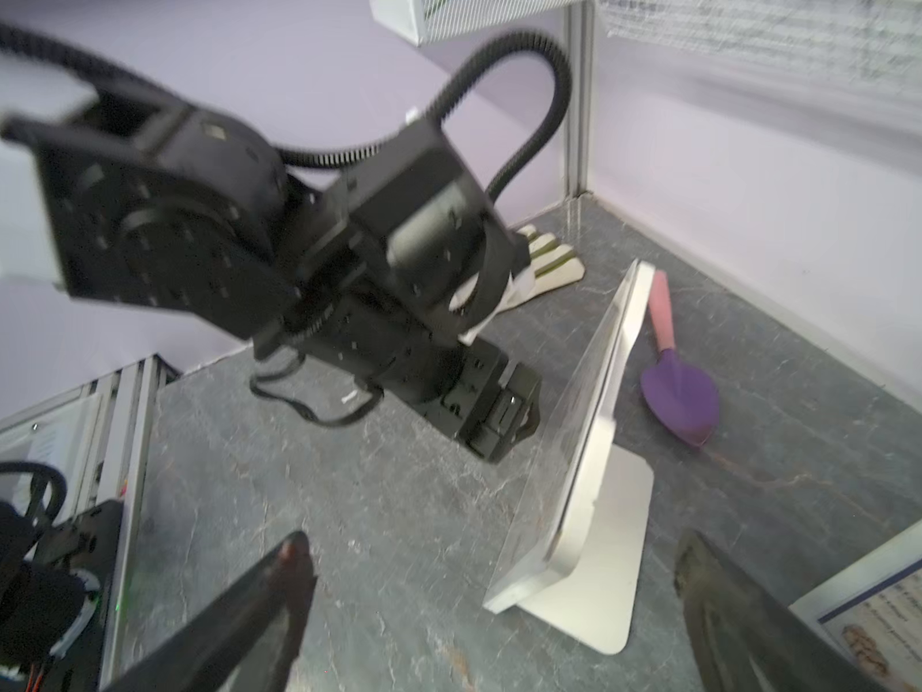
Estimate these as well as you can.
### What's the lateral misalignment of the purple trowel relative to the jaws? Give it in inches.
right: 7.5

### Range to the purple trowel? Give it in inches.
15.8

